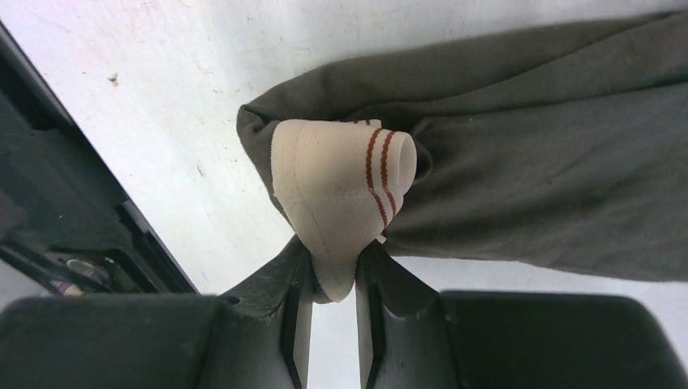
Query: Relative to the camera, is the spot at pixel column 585, row 56 farther off than the spot at pixel column 479, row 279? (Y/N)
Result: N.
Query: From this vantage point, how far off is the spot at pixel column 660, row 185? In m, please. Answer in a sentence.
Result: Its depth is about 0.115 m.
Query: Distance of the spot at pixel column 176, row 288 from the lens? In m, please. Tell me briefly.
Result: 0.260 m from the camera.
Query: Has the spot at pixel column 602, row 66 got more than 0.04 m of space between it and the camera? (Y/N)
Result: Y.
